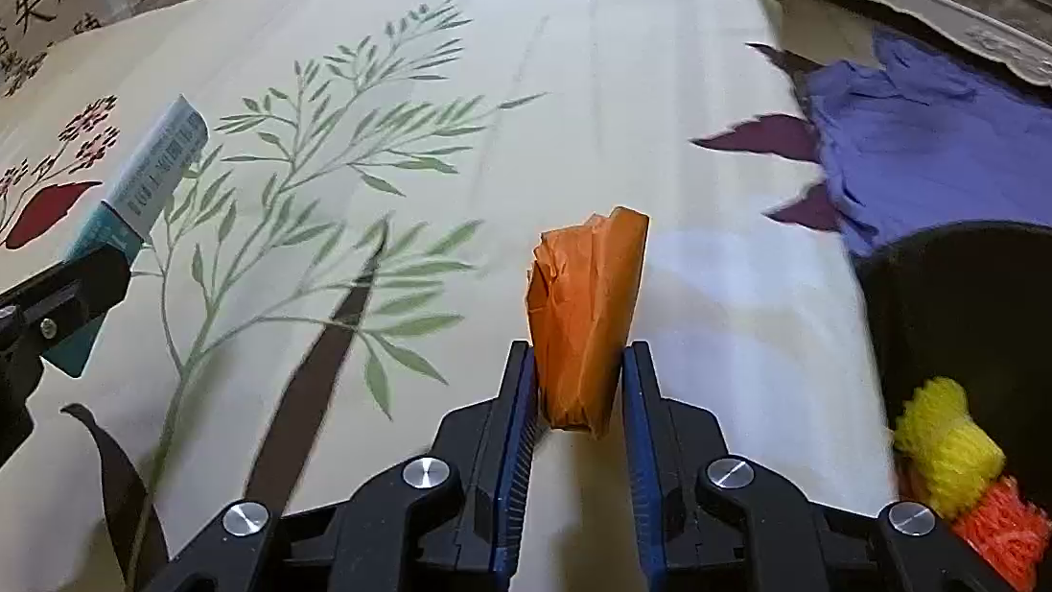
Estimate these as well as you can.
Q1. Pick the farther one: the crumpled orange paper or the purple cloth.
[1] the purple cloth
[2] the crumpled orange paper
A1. [1]

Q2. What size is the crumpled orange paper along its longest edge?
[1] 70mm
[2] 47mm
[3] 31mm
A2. [2]

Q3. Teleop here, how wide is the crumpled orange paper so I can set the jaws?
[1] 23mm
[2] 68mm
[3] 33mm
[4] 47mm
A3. [1]

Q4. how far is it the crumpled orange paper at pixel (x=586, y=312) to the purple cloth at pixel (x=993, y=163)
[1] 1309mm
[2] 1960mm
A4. [1]

